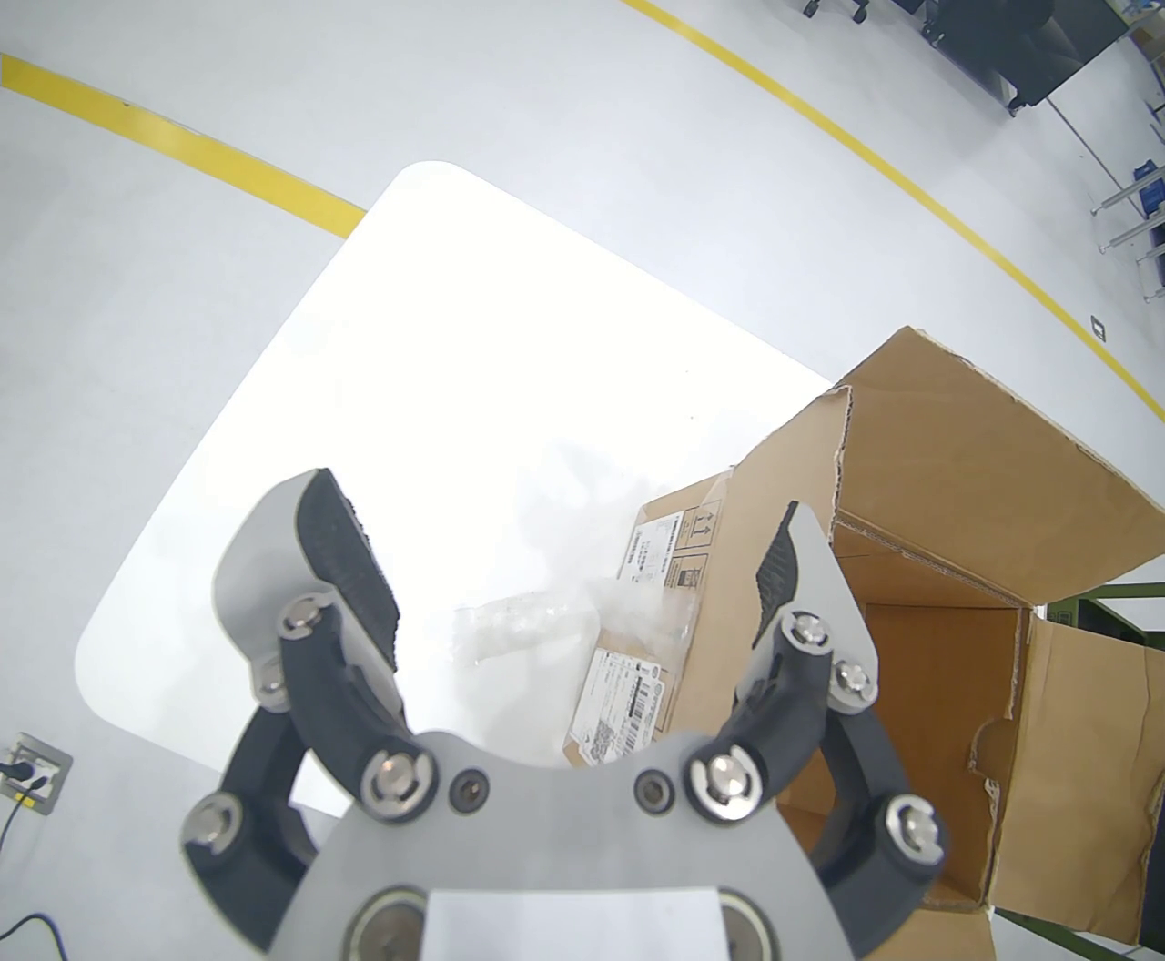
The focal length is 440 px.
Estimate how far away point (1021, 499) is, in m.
0.251
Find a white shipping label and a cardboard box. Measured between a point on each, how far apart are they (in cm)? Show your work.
White shipping label: at (653, 541), depth: about 37.9 cm
Cardboard box: at (960, 511), depth: about 27.3 cm
Difference in the image plane: about 18.6 cm
Depth difference = 37.9 - 27.3 = 10.6 cm
Distance = sqrt(difference in the image plane^2 + depth difference^2) = sqrt(18.6^2 + 10.6^2) = 21.4 cm
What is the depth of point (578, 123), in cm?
130.3
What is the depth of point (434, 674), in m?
0.363
